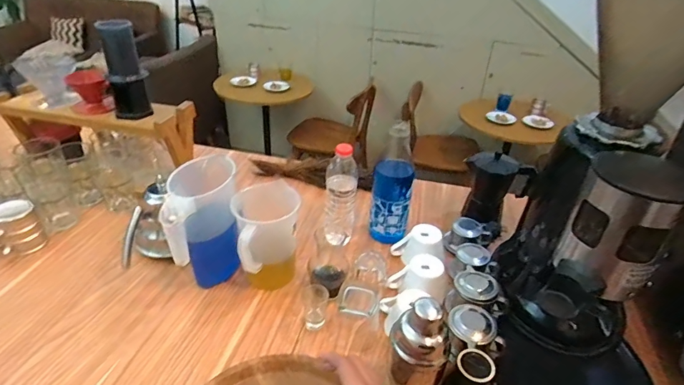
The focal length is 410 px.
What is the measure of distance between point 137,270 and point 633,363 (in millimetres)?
853

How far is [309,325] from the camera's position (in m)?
0.687

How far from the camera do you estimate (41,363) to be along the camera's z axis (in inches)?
24.36

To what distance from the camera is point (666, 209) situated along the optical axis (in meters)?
0.464

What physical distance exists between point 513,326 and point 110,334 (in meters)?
0.667

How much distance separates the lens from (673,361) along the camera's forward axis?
615mm

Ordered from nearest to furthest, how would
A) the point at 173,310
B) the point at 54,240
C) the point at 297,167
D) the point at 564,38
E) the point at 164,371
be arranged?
1. the point at 164,371
2. the point at 173,310
3. the point at 54,240
4. the point at 297,167
5. the point at 564,38

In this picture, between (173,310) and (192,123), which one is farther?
(192,123)

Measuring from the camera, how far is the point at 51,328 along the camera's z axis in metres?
0.669

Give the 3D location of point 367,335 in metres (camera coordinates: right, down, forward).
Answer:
(0.042, 0.238, 0.682)

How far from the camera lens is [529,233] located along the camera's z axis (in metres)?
0.892

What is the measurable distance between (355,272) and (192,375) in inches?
11.96

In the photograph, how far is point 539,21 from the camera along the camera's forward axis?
206.8cm

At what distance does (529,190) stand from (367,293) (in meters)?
0.463

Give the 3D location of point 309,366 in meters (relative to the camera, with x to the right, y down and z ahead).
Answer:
(-0.049, 0.263, 0.618)

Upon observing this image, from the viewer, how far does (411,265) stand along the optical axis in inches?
29.30

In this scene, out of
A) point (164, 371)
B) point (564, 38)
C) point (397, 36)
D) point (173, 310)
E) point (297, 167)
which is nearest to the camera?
point (164, 371)

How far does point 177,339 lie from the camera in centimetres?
65.8

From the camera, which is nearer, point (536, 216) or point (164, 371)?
point (164, 371)

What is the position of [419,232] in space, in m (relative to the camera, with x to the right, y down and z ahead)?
(0.155, 0.079, 0.816)

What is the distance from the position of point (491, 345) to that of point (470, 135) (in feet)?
7.572

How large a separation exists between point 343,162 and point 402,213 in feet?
0.546

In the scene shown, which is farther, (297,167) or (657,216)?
(297,167)
